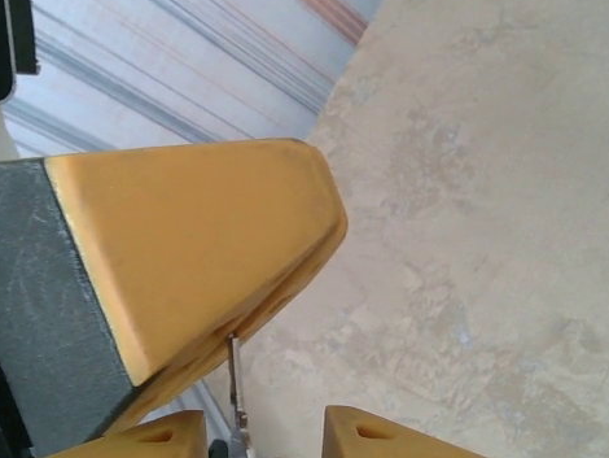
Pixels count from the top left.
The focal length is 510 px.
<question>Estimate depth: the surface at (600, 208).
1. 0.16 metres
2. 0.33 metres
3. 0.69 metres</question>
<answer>2. 0.33 metres</answer>
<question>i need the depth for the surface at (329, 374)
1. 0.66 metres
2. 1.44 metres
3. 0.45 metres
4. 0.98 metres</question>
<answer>3. 0.45 metres</answer>
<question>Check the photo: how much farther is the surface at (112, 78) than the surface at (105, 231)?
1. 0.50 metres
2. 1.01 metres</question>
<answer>1. 0.50 metres</answer>
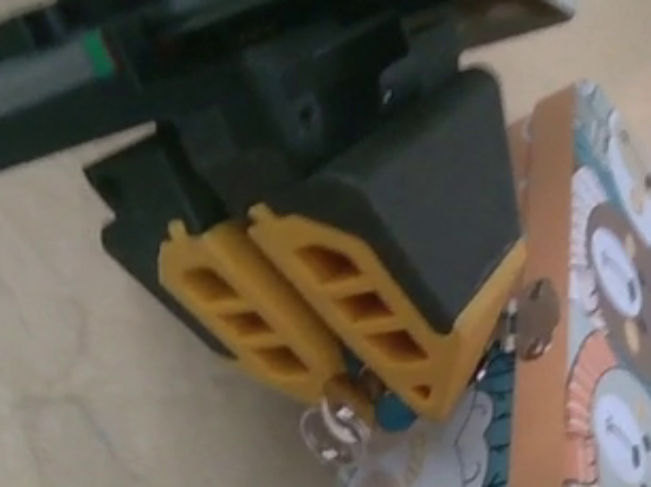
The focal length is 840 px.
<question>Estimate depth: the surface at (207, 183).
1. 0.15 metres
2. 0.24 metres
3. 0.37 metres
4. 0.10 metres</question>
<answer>1. 0.15 metres</answer>
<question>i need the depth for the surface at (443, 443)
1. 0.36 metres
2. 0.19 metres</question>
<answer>2. 0.19 metres</answer>
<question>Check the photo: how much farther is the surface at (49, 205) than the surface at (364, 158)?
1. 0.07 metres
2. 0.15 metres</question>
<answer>2. 0.15 metres</answer>
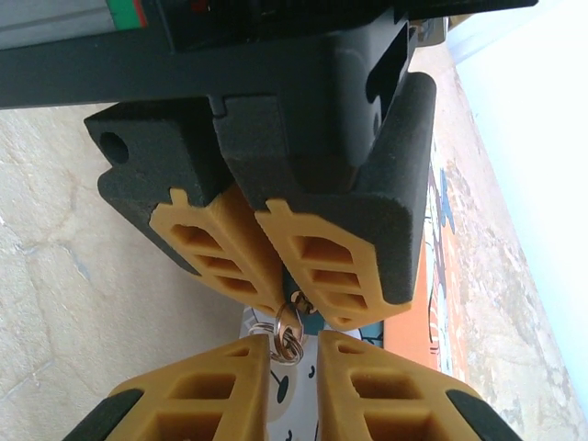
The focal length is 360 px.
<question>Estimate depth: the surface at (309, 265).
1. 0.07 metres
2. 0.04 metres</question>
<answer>1. 0.07 metres</answer>
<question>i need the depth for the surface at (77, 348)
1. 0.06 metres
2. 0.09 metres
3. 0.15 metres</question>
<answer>3. 0.15 metres</answer>
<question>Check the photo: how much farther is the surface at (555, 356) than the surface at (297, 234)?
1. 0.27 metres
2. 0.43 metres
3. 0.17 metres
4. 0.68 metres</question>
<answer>2. 0.43 metres</answer>
